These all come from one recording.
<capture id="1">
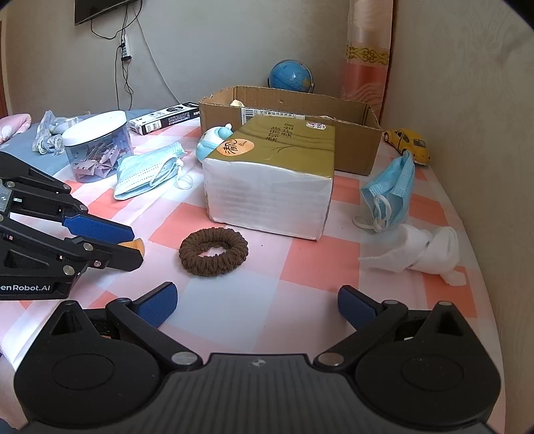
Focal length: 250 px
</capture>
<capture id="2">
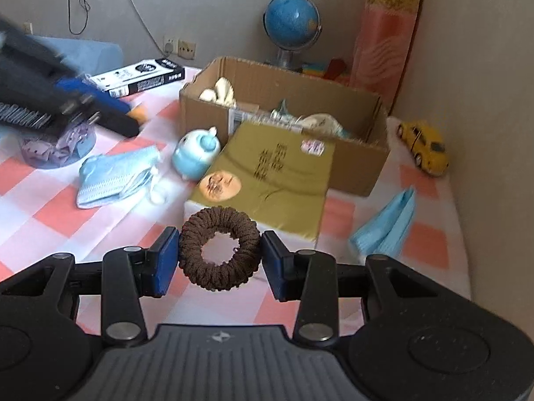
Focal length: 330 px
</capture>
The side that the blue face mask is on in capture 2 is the left.
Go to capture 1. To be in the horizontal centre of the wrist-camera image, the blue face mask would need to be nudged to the left.
